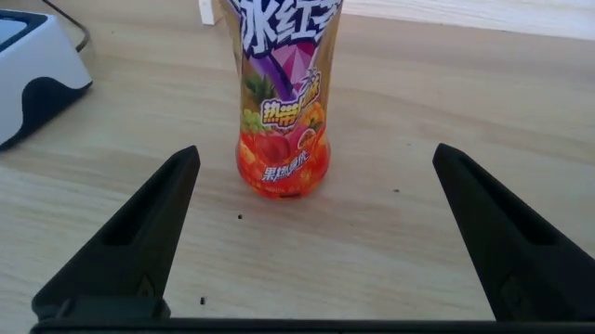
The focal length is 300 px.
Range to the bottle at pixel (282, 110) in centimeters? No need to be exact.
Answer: 15
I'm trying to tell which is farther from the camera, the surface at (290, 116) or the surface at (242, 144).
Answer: surface at (242, 144)
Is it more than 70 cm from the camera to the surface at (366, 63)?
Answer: no
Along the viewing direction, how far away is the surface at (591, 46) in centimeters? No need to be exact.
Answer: 38
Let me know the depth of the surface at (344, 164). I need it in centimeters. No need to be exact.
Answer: 23
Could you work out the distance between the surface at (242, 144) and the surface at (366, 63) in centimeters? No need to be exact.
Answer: 22
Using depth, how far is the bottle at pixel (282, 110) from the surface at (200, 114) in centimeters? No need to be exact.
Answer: 14
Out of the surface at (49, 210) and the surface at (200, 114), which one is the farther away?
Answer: surface at (200, 114)
